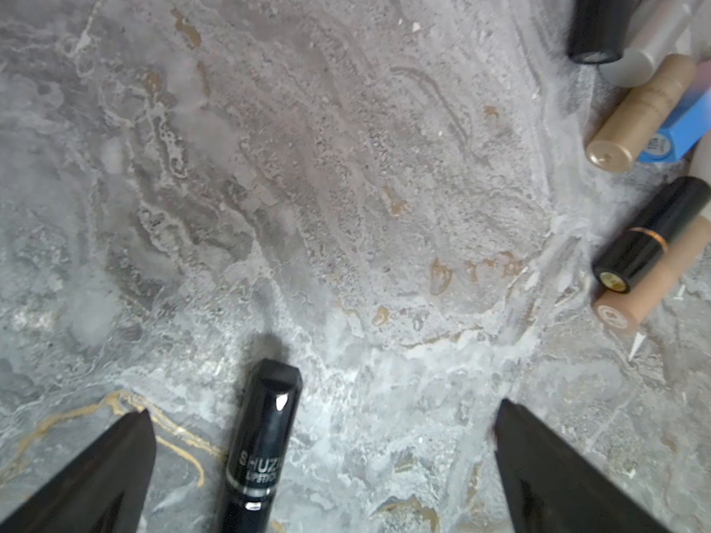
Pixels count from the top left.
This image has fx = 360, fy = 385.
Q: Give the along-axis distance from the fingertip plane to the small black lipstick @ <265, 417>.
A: 2.1 centimetres
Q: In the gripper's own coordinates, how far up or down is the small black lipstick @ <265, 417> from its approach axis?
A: Down: 2.7 centimetres
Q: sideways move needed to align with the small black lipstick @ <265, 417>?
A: Left: 2.0 centimetres
